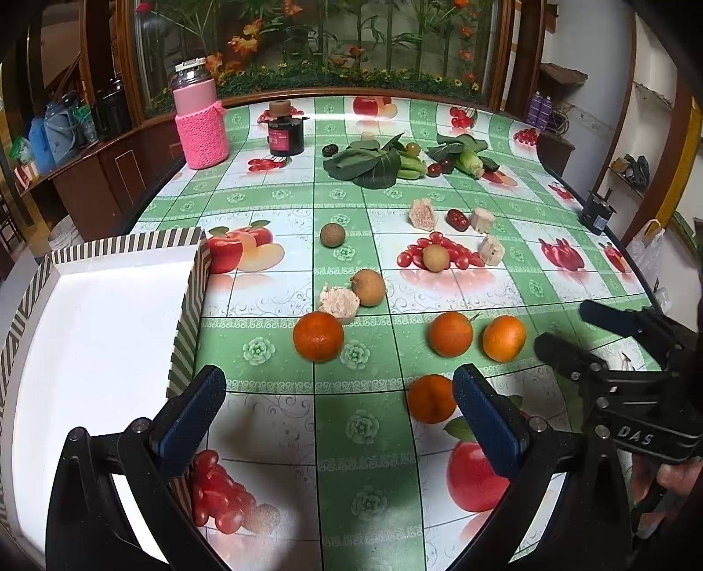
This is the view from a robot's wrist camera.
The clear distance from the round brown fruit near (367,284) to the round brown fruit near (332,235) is 0.05 meters.
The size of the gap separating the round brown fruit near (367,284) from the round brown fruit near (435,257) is 0.05 meters.
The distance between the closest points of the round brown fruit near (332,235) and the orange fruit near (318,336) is 0.09 meters.
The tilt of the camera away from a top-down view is 41 degrees.
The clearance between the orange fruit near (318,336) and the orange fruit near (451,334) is 0.06 meters.
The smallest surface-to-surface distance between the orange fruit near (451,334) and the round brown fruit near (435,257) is 0.06 meters.
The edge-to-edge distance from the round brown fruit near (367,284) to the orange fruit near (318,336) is 0.03 meters.
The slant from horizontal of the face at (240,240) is 0 degrees.
